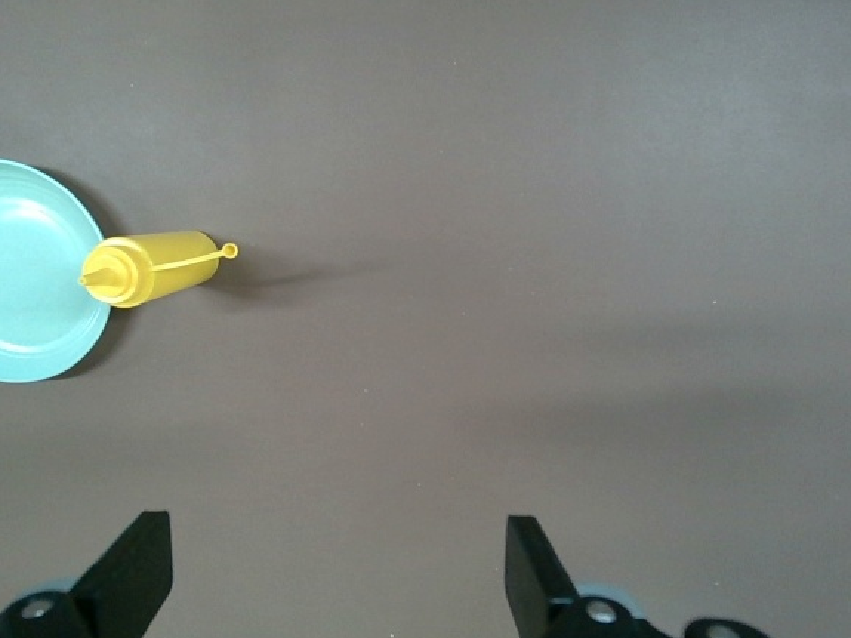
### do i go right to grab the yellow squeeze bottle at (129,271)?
no

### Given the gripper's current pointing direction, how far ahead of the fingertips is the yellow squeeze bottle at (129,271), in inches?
8.7

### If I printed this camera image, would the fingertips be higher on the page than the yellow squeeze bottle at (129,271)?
no

